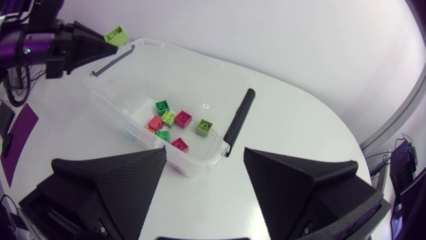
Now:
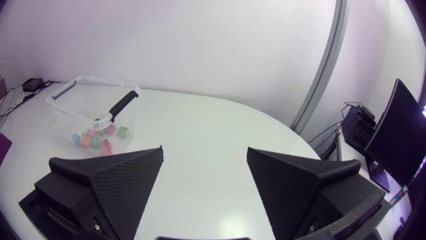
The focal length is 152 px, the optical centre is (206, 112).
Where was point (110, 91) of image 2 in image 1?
[197, 69]
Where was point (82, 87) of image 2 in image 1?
[144, 53]
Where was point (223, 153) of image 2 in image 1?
hidden
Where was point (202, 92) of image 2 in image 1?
[292, 78]
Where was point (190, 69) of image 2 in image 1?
[288, 48]
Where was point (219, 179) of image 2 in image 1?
hidden
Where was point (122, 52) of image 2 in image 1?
[199, 8]
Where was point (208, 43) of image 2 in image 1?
[315, 25]
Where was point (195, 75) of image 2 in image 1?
[291, 57]
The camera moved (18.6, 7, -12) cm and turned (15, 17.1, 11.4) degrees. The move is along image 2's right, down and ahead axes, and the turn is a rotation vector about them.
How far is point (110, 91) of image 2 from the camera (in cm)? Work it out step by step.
In image 1: (197, 69)
Lens distortion: too large to triangulate
Estimated depth ≈ 39.8 cm
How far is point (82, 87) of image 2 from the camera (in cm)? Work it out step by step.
In image 1: (144, 53)
Lens distortion: too large to triangulate
Estimated depth ≈ 40.9 cm
